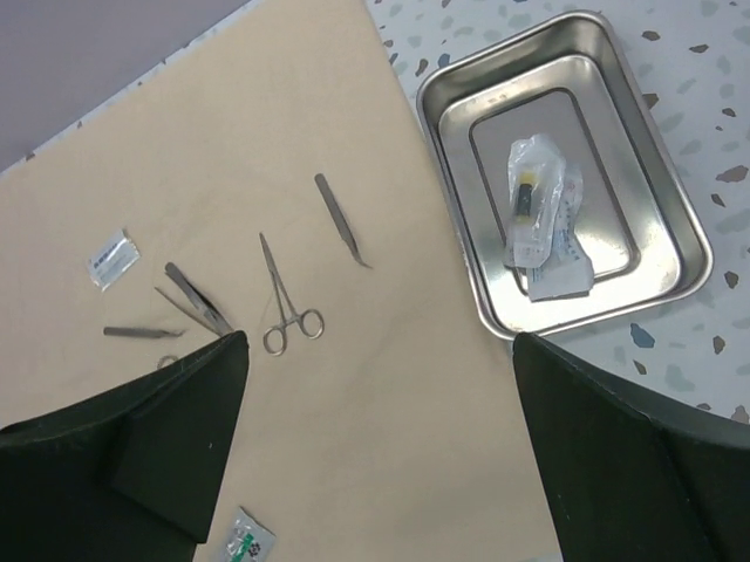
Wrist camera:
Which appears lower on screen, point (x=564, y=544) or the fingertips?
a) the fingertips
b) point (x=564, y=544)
b
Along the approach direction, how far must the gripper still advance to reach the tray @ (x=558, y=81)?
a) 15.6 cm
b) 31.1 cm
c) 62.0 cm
b
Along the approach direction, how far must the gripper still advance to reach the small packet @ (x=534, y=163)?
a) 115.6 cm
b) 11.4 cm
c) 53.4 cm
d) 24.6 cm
d
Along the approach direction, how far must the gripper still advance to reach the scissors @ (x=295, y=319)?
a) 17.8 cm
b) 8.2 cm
a
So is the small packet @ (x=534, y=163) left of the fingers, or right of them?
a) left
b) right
b
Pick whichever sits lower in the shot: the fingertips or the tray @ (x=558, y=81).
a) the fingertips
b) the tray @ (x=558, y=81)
a
